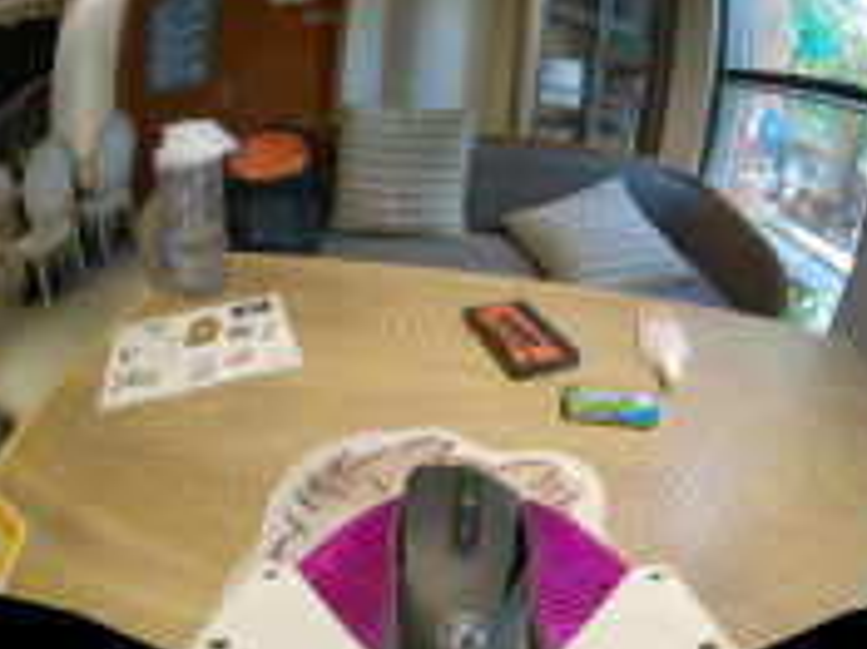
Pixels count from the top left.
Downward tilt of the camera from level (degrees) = 31
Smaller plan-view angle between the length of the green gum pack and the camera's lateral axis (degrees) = 12
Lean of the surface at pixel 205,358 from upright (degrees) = 90
